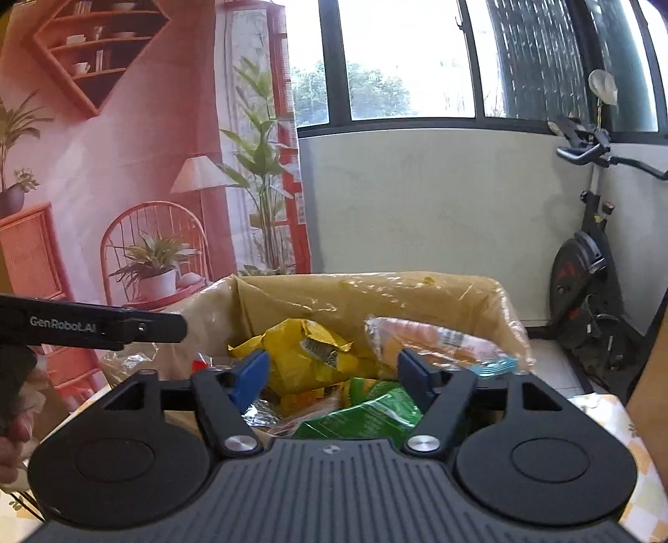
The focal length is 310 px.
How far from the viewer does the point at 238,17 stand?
0.920 m

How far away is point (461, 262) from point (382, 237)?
0.419 meters

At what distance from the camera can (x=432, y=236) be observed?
1453 millimetres

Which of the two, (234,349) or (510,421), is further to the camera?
(234,349)

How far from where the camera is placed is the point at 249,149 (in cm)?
112.6

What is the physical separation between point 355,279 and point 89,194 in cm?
90.9

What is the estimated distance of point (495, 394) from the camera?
0.252ft

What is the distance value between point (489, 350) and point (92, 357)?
1103mm

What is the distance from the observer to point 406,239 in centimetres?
149.8

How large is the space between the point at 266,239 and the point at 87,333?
1162 mm

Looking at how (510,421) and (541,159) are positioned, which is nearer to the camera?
(510,421)

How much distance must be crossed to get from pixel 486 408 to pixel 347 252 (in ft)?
5.049

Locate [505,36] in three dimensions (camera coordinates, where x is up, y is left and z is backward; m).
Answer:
(1.301, -0.941, -1.100)

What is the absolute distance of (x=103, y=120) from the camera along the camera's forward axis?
69.5cm

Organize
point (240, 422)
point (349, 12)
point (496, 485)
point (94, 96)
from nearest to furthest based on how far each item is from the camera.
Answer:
point (496, 485)
point (240, 422)
point (94, 96)
point (349, 12)

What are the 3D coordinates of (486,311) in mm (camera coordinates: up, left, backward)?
(-30, -133, -245)

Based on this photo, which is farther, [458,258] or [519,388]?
[458,258]

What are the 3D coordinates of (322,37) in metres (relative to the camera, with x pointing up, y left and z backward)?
(1.330, 0.048, -1.362)

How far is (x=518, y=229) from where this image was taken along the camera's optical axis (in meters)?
1.309

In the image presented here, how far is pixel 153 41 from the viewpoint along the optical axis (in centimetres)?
71.9

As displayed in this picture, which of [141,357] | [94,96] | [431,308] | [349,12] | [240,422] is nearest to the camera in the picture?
[240,422]

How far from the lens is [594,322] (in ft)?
2.009

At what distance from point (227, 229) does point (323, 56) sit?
1.125 meters
